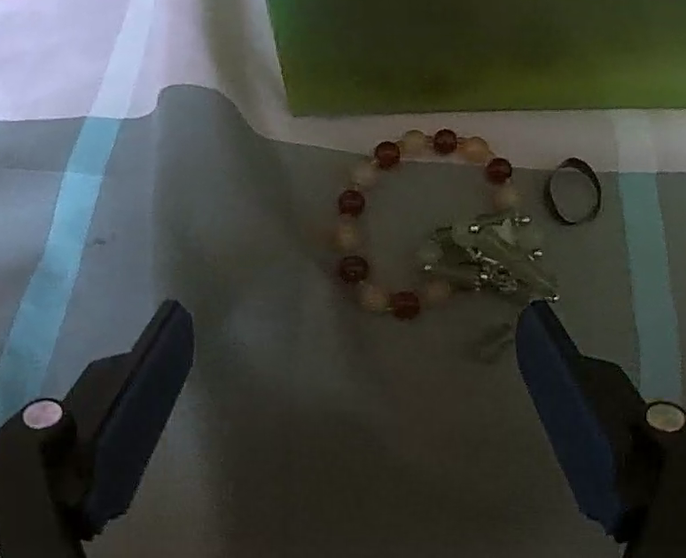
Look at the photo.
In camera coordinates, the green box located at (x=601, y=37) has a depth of 13 cm.
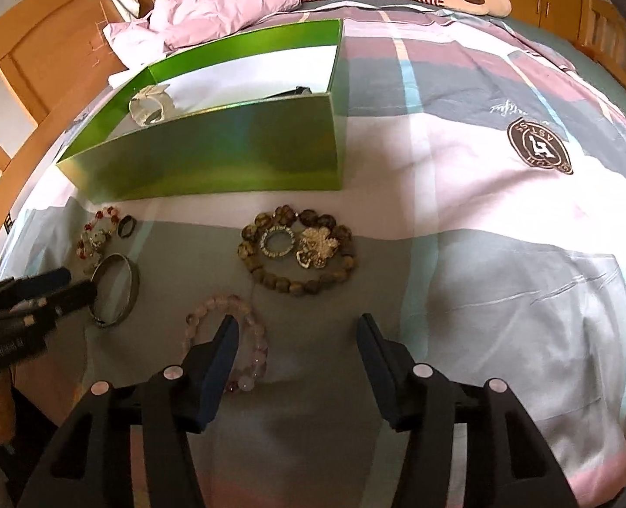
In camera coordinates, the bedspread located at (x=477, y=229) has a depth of 14 cm.
